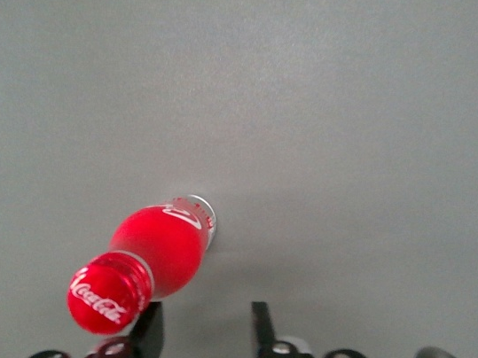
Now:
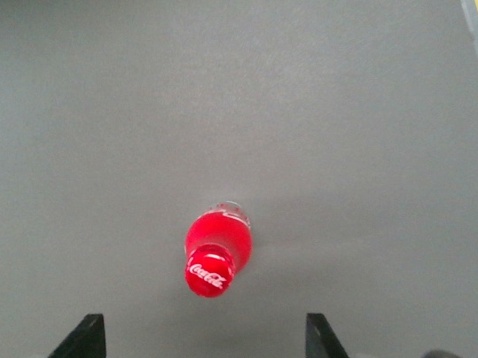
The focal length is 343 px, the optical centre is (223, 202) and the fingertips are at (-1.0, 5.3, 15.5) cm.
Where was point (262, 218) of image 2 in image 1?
[229, 216]
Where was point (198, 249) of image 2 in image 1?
[98, 260]
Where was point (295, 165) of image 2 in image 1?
[277, 158]
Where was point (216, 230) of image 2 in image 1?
[142, 234]
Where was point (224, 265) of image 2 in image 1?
[128, 290]
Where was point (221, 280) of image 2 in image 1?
[118, 311]
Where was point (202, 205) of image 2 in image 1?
[160, 197]
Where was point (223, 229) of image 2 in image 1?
[154, 232]
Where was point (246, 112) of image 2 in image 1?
[224, 94]
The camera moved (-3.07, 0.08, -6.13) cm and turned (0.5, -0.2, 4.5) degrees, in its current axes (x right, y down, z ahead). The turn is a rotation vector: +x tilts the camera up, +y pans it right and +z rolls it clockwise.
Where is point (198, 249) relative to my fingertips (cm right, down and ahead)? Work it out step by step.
Same point in image 1: (98, 260)
Lens distortion: small
With the camera's turn undone = (98, 260) rotated by (-0.5, 0.2, -4.5) degrees = (104, 273)
Disparity in x = 104 − 198 = -94 px
Pixels from centre = 104 − 223 = -119 px
Depth = (focal length × move right − pixels from centre × move ahead) / disparity = (343 × (-3.07) − (-119) × (-6.13)) / (-94) = (-1053.01 − 729.47) / (-94) = -1782.48 / (-94) = 19.0 cm
Right of the camera = (x − centre x) × depth / focal length = (198 − 223) × 19.0 / 343 = -1.4 cm
Down from the camera = (y − centre y) × depth / focal length = (249 − 202) × 19.0 / 343 = 2.6 cm
Offset = (right, down, depth) − fingertips = (-1.4, 2.6, 19.0) − (-1.0, 5.3, 15.5) = (-0.4, -2.7, 3.5) cm
Between the fingers? no
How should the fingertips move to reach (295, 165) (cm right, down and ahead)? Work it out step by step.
Same point in image 1: (277, 158)
Lens distortion: small
With the camera's turn undone = (277, 158) rotated by (-0.5, 0.2, -4.5) degrees = (275, 157)
Disparity in x = 275 − 295 = -20 px
Pixels from centre = 275 − 223 = 52 px
Depth = (focal length × move right − pixels from centre × move ahead) / disparity = (343 × (-3.07) − 52 × (-6.13)) / (-20) = (-1053.01 − (-318.76)) / (-20) = -734.25 / (-20) = 36.7 cm
Right of the camera = (x − centre x) × depth / focal length = (295 − 223) × 36.7 / 343 = 7.7 cm
Down from the camera = (y − centre y) × depth / focal length = (165 − 202) × 36.7 / 343 = -4.0 cm
Offset = (right, down, depth) − fingertips = (7.7, -4.0, 36.7) − (-1.0, 5.3, 15.5) = (8.7, -9.3, 21.2) cm
Between the fingers? no
